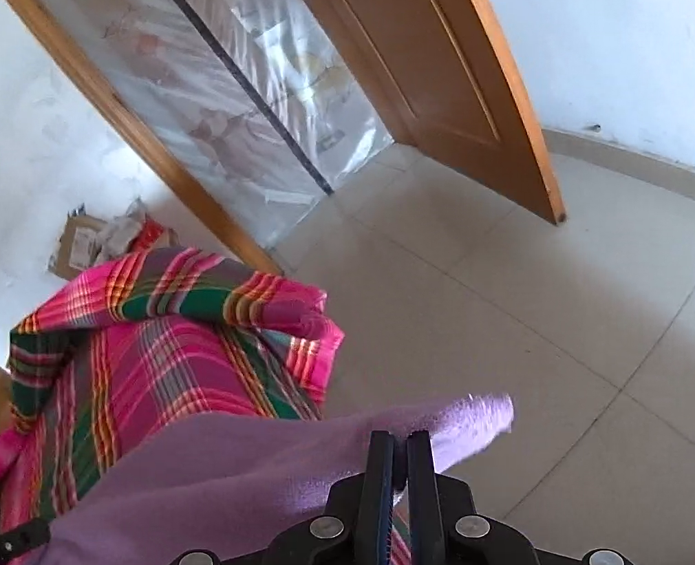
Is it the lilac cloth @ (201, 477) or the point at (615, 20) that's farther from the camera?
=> The more distant is the point at (615, 20).
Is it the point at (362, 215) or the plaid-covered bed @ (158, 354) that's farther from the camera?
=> The more distant is the point at (362, 215).
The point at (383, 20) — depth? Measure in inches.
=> About 43.4 in.
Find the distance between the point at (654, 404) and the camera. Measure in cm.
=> The point at (654, 404) sits about 64.0 cm away.
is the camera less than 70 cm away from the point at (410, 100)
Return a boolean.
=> false
